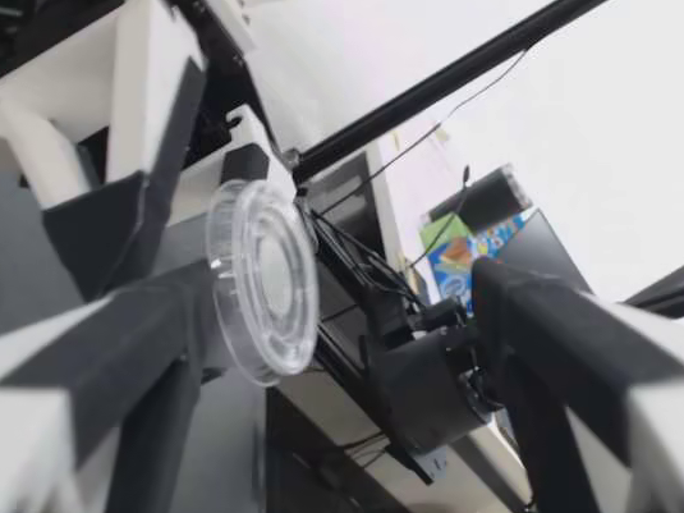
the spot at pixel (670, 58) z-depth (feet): 4
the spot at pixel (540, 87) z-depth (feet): 4
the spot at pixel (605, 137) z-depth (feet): 4
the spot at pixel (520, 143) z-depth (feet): 4
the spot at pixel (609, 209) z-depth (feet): 4
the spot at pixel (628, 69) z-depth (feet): 4
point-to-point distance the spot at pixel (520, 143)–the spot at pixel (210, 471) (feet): 3
